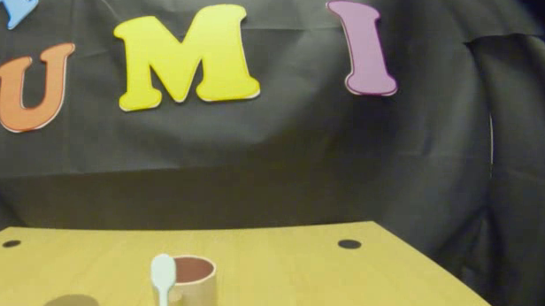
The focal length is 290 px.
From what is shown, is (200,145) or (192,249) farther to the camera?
(200,145)

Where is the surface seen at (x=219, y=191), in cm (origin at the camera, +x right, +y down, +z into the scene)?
(-12.9, 10.7, 68.2)

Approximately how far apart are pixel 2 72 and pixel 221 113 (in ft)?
2.446

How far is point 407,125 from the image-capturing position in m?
0.717

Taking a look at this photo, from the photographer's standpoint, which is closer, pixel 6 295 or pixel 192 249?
pixel 6 295

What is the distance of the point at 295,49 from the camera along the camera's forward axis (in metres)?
0.683

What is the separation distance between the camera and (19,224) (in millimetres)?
587

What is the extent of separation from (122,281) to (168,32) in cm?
68.6

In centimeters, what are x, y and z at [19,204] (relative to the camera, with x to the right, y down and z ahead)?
(-73.6, 14.9, 57.8)

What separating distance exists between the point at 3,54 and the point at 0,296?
88.0 centimetres

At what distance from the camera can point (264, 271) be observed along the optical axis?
475 millimetres

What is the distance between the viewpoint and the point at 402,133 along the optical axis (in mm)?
719

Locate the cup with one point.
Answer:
(193, 291)

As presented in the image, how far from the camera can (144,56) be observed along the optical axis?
652mm

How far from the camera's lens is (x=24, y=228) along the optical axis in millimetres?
594

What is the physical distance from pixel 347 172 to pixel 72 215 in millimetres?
759

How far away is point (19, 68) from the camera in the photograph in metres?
0.587

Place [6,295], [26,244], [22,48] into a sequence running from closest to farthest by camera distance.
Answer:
1. [6,295]
2. [26,244]
3. [22,48]
